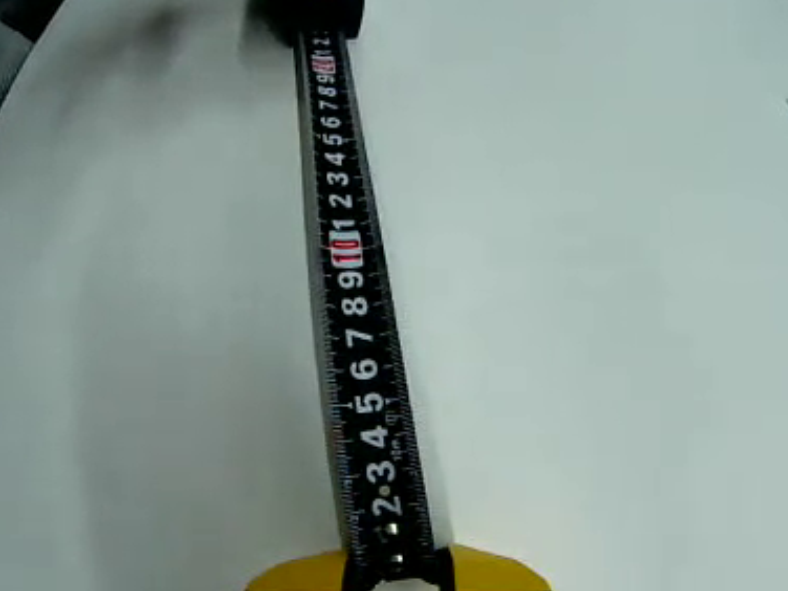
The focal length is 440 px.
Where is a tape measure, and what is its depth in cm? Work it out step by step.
Pixel: (365, 399)
Edge pixels: (315, 315), (389, 302)
Apparent size = sqrt((389 - 315)^2 + (315 - 302)^2) = 75 px
Actual size ≈ 2.1 cm
Distance from the camera = focal length * actual size / apparent size = 440 * 2.1 / 75 = 12.3 cm
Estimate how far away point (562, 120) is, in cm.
17.6
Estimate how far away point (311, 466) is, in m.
0.134
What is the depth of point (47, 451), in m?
0.130
